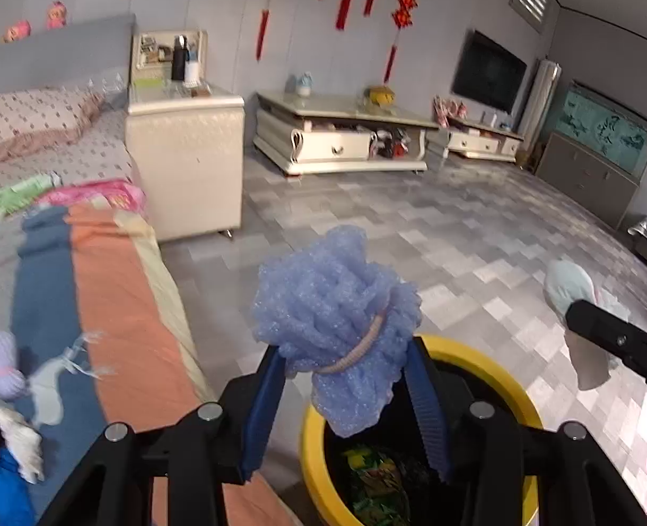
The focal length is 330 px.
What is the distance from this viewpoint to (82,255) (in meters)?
0.42

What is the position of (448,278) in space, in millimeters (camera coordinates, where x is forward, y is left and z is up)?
(1438, -579, -73)

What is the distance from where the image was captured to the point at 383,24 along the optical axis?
223.2cm

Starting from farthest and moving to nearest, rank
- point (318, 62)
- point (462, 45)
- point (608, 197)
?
point (608, 197) → point (462, 45) → point (318, 62)

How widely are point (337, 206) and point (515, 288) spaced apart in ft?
3.54

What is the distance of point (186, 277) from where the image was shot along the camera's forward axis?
3.819 feet

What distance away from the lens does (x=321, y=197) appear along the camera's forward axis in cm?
188.0

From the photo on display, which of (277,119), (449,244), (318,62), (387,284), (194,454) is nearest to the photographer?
(194,454)

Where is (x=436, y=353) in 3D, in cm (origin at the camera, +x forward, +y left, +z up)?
(37.3, -13.8, -11.1)

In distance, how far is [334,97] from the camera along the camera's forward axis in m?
2.34

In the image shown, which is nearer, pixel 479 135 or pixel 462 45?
pixel 462 45

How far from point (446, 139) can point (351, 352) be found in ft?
11.59

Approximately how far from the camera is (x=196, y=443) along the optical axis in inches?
2.52

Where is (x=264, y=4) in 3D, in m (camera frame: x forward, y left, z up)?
(1.725, 0.444, 1.801)

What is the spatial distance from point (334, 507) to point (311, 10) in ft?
8.81

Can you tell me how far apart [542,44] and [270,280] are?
5607mm

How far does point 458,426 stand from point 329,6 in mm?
2740

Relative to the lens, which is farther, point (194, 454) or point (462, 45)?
point (462, 45)

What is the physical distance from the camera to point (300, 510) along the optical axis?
39.0cm

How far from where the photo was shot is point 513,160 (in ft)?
13.19

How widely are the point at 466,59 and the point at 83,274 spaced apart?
3.89 metres

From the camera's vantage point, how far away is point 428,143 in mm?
3297
